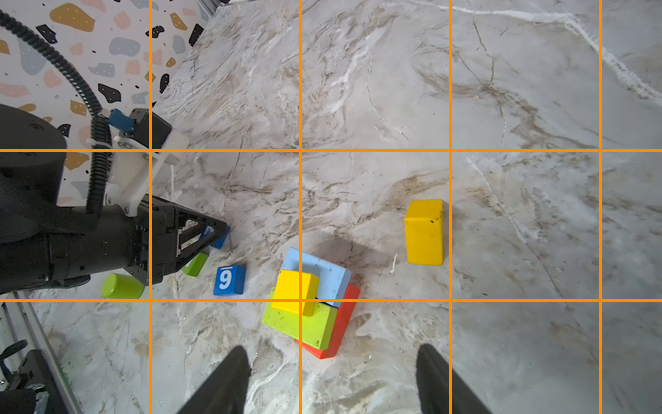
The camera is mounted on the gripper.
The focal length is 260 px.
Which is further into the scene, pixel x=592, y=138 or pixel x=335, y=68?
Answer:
pixel x=335, y=68
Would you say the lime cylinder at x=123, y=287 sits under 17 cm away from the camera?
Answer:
no
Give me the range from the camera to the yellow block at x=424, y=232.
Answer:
~21.7 cm
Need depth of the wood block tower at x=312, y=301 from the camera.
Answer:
~20.3 cm
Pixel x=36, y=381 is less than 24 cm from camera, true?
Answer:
no
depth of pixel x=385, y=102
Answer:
~31.7 cm
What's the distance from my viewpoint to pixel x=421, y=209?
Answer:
~22.9 cm
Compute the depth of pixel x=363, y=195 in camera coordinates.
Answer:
~27.9 cm
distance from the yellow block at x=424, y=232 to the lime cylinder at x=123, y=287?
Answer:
~38.5 cm
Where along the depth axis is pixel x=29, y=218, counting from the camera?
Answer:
~16.5 cm
